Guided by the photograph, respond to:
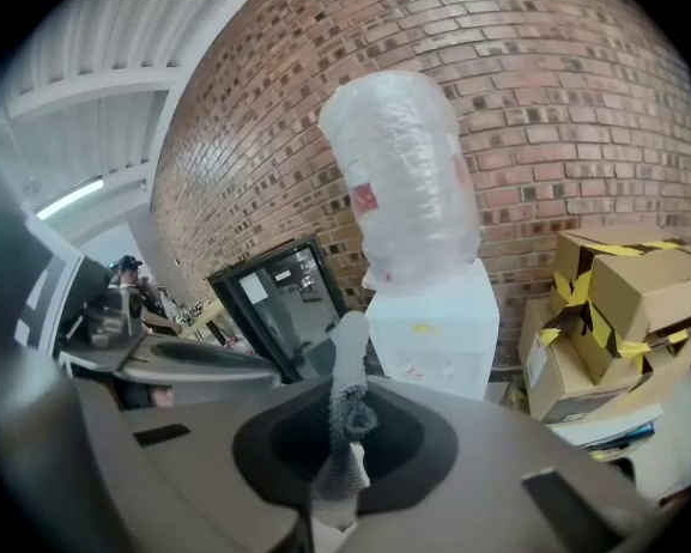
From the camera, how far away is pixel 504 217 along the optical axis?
45.0cm

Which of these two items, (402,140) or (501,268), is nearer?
(402,140)

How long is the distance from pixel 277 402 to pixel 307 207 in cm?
79.9

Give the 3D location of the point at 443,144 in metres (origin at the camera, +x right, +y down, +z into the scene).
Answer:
(0.167, -0.231, 0.252)

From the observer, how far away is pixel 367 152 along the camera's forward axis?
0.273m

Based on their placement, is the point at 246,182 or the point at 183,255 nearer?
the point at 246,182

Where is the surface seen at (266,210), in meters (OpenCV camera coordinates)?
(-0.411, -0.349, 0.879)

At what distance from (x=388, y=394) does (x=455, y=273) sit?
1.201 ft

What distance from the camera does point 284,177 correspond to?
0.739 m

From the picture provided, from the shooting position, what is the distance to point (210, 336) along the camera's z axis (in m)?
2.151

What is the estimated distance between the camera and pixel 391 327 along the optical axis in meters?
0.388

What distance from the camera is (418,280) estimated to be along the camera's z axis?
379 millimetres

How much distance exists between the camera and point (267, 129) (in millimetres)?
653

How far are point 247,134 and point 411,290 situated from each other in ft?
3.327

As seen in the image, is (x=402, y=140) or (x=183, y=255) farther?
(x=183, y=255)

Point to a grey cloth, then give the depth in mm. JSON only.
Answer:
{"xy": [345, 377], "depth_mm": 89}

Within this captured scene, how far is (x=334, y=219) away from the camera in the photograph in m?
0.733

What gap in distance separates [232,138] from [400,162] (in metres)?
1.008
